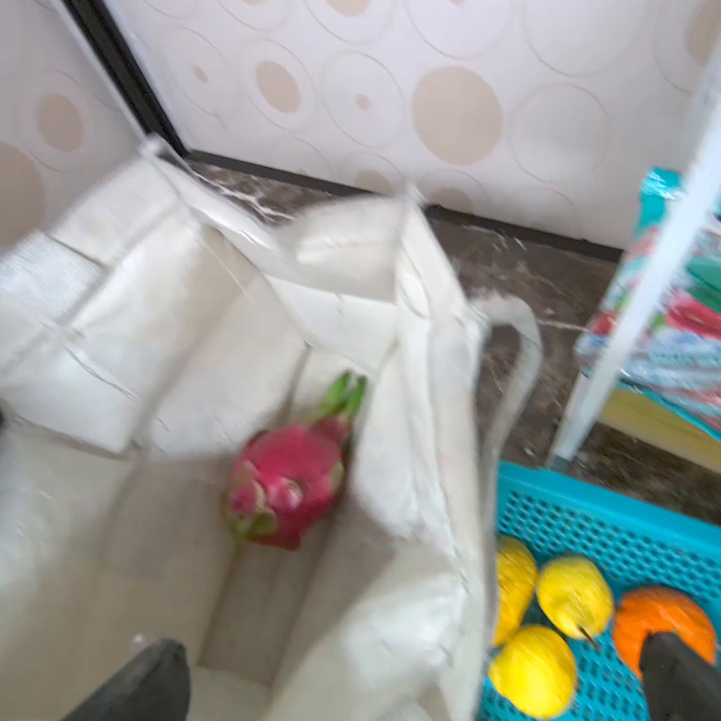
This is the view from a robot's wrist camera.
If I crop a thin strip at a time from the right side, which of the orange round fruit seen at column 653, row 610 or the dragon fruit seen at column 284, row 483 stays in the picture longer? the dragon fruit
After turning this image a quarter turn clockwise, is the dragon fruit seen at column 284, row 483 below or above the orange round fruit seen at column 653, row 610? above
